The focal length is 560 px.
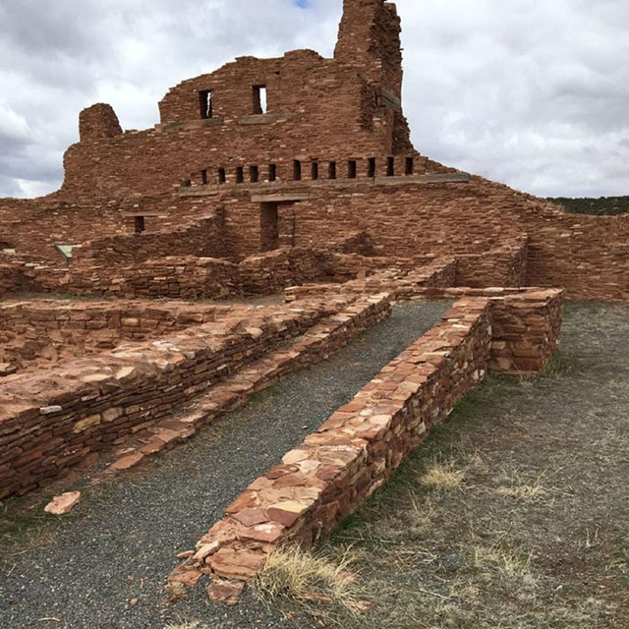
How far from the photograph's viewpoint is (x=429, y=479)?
495cm

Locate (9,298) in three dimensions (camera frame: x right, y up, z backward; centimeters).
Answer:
(-763, 41, -1404)

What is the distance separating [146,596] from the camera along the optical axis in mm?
3021

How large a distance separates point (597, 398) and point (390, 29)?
18.6 meters

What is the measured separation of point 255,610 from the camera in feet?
9.02

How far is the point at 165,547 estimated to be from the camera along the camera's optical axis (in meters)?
3.56

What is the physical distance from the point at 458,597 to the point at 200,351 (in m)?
3.81

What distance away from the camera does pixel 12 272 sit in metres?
14.6

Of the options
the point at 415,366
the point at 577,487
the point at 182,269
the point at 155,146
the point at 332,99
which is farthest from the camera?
the point at 155,146

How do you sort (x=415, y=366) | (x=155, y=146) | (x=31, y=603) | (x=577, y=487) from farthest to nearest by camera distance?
1. (x=155, y=146)
2. (x=415, y=366)
3. (x=577, y=487)
4. (x=31, y=603)

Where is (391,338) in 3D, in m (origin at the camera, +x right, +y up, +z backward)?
(1.20, -0.38, -8.75)

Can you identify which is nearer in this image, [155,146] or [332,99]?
[332,99]

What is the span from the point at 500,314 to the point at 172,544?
6770mm

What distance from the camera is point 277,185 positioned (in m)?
20.0

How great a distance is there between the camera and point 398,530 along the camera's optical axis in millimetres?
4109

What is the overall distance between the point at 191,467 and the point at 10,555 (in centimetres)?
156

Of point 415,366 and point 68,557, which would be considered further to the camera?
point 415,366

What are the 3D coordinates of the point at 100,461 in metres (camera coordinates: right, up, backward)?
(-1.80, -1.24, -4.74)

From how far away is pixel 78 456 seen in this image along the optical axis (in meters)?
4.62

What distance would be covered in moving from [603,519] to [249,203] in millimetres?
17591

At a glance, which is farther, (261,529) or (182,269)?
(182,269)

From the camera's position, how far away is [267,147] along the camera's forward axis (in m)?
21.2

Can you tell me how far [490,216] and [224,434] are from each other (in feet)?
44.5
